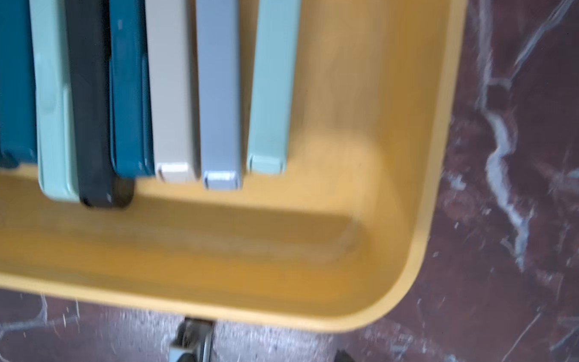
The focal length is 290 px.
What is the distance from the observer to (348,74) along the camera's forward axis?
0.744 ft

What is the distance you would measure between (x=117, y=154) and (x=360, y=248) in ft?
0.60

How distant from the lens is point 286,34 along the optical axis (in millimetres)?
190

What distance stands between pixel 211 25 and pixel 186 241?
0.15 m

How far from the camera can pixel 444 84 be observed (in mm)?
158

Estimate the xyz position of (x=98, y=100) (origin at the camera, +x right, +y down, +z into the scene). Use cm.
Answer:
(-13.0, -5.1, 18.8)

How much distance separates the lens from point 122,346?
232mm

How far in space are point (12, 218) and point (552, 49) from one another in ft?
1.41

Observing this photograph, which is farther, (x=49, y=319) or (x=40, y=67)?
(x=49, y=319)

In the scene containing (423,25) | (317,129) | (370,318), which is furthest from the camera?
(317,129)

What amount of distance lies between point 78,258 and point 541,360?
36.1 centimetres

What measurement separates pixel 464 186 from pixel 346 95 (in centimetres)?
11.1

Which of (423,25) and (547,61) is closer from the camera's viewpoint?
(423,25)

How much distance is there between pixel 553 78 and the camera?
0.23 metres

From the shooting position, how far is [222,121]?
191 millimetres

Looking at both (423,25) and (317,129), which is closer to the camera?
(423,25)

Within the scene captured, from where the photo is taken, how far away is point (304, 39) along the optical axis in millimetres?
225

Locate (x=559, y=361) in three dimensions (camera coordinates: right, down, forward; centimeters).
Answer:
(21.0, 13.3, 23.8)

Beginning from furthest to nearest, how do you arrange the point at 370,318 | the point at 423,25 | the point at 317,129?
the point at 317,129, the point at 423,25, the point at 370,318

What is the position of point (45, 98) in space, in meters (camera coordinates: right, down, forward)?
(-0.169, -0.053, 0.188)

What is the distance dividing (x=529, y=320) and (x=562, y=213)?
80mm

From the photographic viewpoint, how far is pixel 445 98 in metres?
0.16

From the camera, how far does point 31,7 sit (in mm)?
184
